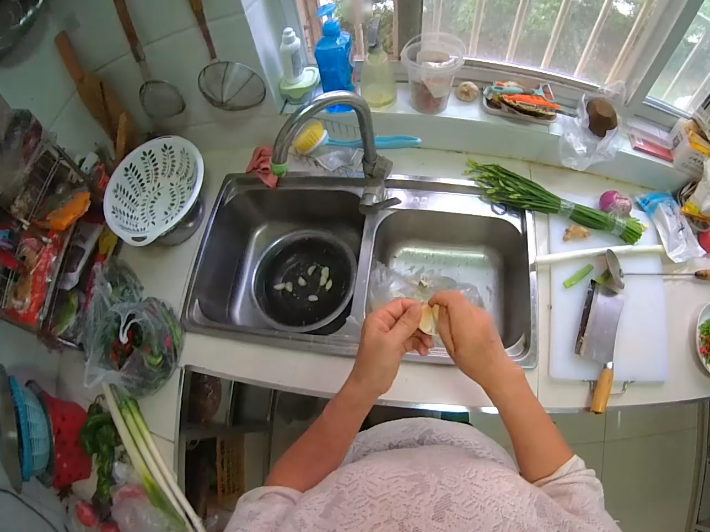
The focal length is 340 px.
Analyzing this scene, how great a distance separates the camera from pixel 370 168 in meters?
0.649

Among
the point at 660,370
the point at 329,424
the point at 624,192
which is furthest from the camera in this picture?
the point at 624,192

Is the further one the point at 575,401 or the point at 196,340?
the point at 196,340

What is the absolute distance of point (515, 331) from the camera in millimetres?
695

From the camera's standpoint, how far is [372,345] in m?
0.355

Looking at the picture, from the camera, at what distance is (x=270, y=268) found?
0.905m

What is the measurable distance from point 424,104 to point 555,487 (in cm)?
75.0

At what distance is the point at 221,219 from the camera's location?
0.849 m

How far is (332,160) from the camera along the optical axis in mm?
636

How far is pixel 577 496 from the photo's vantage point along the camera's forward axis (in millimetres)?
244

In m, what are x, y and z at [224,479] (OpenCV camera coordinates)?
(-0.539, 0.770, 1.029)

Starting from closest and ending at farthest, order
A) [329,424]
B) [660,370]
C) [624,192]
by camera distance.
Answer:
[329,424]
[660,370]
[624,192]

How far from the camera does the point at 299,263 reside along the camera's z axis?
0.917 meters

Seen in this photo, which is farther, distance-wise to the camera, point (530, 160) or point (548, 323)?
point (530, 160)

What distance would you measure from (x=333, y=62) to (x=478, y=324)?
584mm

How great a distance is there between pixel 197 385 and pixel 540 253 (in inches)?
37.71

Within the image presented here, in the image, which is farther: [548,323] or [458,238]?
[458,238]

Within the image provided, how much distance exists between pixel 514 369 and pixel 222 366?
1.866ft

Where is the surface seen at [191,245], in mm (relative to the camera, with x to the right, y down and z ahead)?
(-414, -55, 781)

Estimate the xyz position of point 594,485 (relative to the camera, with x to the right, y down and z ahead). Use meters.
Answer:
(0.273, 0.269, 0.266)

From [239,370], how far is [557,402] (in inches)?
25.19

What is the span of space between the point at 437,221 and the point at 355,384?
0.562 meters

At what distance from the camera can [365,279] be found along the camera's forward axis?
0.713 m
